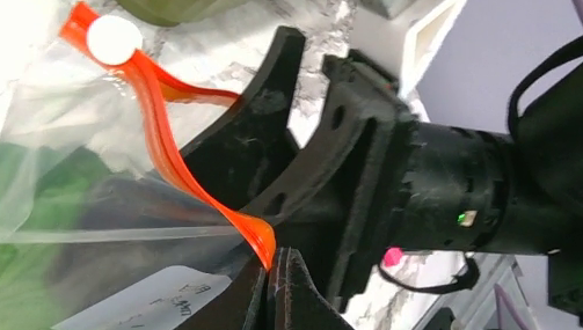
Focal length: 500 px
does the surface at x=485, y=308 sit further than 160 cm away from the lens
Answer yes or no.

No

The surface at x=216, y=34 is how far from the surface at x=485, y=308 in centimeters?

53.7

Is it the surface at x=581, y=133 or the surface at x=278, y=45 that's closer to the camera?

surface at x=581, y=133

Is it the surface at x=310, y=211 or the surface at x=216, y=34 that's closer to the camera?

surface at x=310, y=211

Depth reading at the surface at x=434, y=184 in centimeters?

19.2

